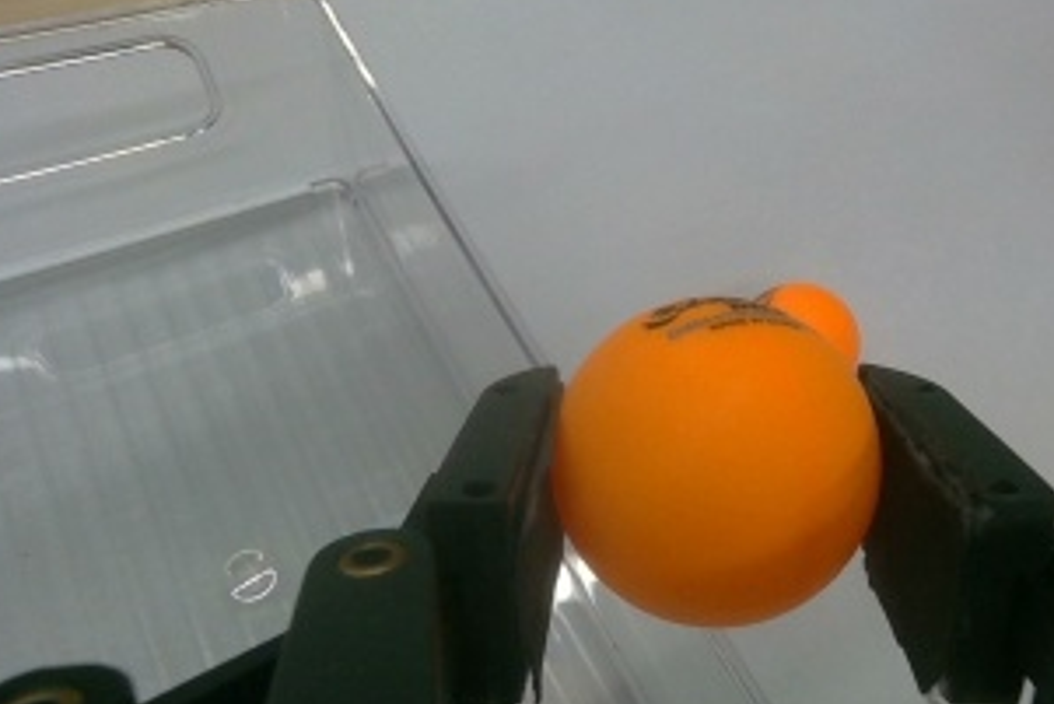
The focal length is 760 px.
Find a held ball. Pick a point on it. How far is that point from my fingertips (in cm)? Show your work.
Where the fingertips would meet: pixel (698, 432), depth ≈ 11.4 cm
Held ball: pixel (716, 467), depth ≈ 7.0 cm
Ahead = object depth − fingertip depth = 7.0 − 11.4 = -4.4 cm
Right of the fingertips ≈ -0.2 cm
Down from the fingertips ≈ 0.0 cm
Total distance = √(ahead² + right² + down²) = √((-4.4)² + (-0.2)² + 0.0²) = 4.4 cm
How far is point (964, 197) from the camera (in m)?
0.324
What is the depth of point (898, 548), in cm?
7.6
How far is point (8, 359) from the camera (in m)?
0.220
